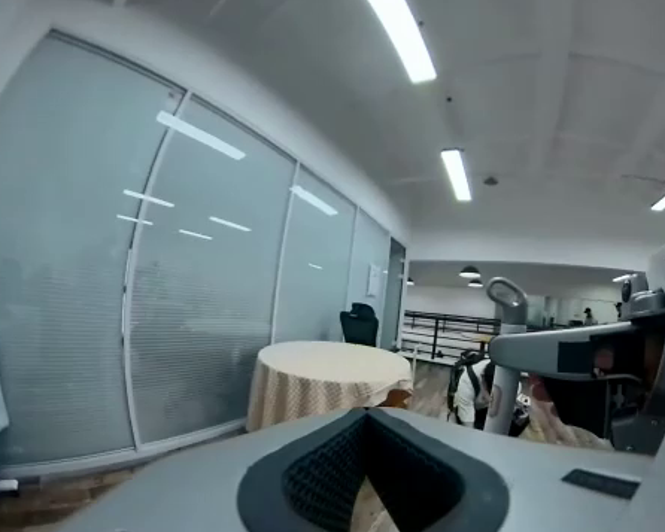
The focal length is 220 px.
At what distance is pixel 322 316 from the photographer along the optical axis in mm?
2426

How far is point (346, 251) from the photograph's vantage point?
9.172ft

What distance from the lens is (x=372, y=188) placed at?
3.31 m

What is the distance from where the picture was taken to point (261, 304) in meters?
1.81

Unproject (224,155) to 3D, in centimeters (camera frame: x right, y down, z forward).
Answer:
(-79.2, -81.0, 154.5)

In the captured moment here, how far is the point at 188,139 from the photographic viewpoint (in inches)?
52.24

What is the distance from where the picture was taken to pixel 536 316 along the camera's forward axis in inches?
136.57

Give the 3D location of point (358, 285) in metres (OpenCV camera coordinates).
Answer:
(0.352, 0.260, 3.034)

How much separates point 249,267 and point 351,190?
1.74 meters

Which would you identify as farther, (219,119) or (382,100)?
(382,100)

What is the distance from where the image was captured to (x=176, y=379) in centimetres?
122.2

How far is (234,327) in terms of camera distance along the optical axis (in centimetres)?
160.8

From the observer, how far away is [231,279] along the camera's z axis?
1.61m

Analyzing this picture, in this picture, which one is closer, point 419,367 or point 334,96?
point 334,96

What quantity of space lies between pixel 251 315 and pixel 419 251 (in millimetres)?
3814

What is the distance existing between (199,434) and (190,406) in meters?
0.24

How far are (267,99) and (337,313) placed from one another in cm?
232.1

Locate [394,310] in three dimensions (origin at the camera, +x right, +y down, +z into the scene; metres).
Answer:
(1.227, 0.883, 4.294)

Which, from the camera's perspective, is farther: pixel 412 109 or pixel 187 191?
pixel 412 109

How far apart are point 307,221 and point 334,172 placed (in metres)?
0.79

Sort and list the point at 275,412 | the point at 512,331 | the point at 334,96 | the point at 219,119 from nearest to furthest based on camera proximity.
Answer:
the point at 512,331
the point at 275,412
the point at 219,119
the point at 334,96

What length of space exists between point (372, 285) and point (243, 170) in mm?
2338

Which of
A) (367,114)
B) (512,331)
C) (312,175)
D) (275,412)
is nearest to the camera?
(512,331)
